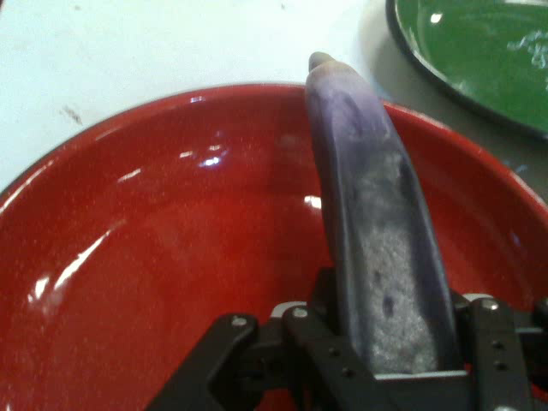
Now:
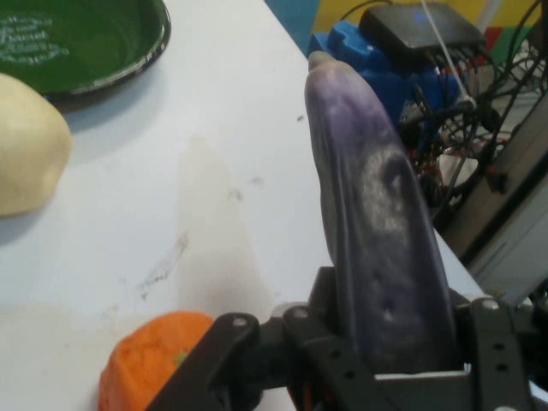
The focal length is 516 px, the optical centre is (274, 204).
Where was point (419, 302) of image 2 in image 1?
moved
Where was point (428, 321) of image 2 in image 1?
moved
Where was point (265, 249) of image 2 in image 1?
out of view
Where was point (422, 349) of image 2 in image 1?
moved
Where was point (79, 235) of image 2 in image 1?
out of view
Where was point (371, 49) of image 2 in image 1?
out of view
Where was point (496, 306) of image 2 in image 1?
on the gripper
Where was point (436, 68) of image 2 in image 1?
out of view
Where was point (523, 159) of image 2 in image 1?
out of view
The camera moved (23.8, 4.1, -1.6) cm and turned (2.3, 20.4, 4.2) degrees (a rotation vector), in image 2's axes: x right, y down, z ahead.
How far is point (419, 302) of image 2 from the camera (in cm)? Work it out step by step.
In image 1: it moved, so can't triangulate
Estimated depth ~ 14.7 cm
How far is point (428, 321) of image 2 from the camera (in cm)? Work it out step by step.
In image 1: it moved, so can't triangulate
Estimated depth ~ 14.5 cm
